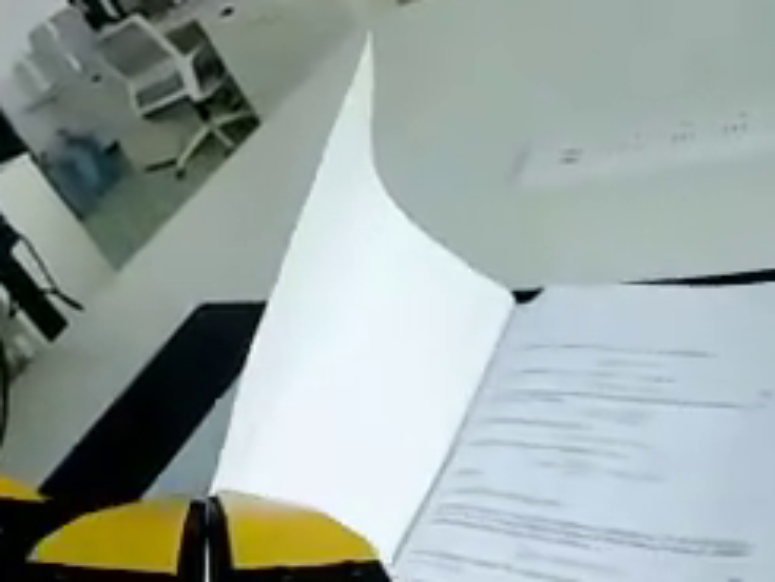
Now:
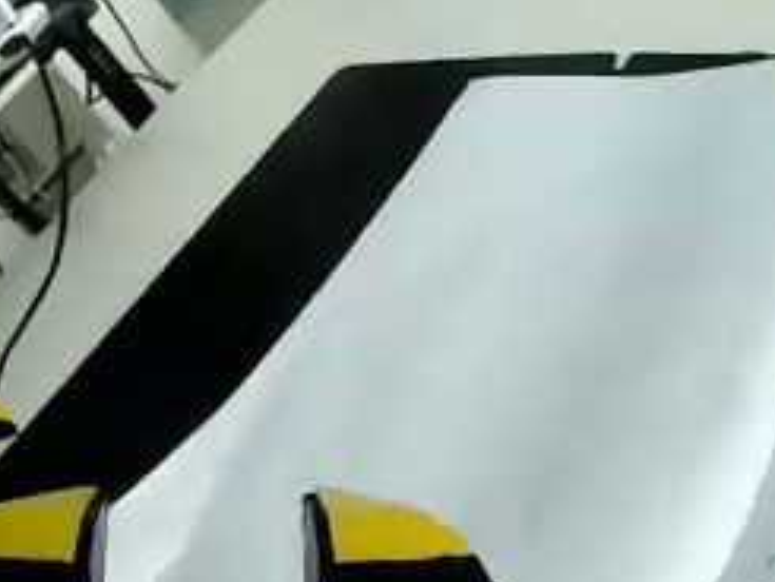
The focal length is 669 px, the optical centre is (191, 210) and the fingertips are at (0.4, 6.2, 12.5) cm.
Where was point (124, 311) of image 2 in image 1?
[47, 478]
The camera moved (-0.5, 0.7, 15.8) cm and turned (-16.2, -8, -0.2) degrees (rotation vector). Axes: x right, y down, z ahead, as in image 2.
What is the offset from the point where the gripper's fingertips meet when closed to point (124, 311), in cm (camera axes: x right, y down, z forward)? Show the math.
In image 1: (47, 478)
Lens distortion: too large to triangulate
Depth by eye ≈ 34.7 cm
Right of the camera = (x - centre x) × depth / focal length = (124 - 191) × 34.7 / 669 = -3.5 cm
Down from the camera = (y - centre y) × depth / focal length = (311 - 210) × 34.7 / 669 = 5.2 cm
From the fingertips = (right, down, depth) - fingertips = (-3.5, 5.2, 34.7) - (0.4, 6.2, 12.5) = (-3.9, -1.0, 22.2) cm
Between the fingers? no
